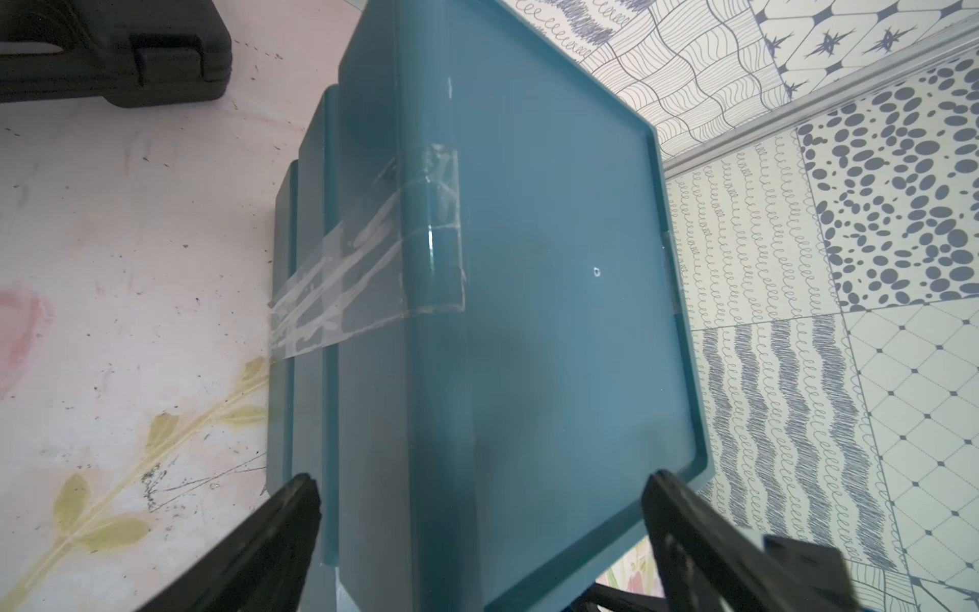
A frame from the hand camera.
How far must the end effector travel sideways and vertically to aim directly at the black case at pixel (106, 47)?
Go 20.4 centimeters left and 11.8 centimeters up.
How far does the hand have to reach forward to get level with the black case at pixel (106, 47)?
Still 16.1 centimeters.
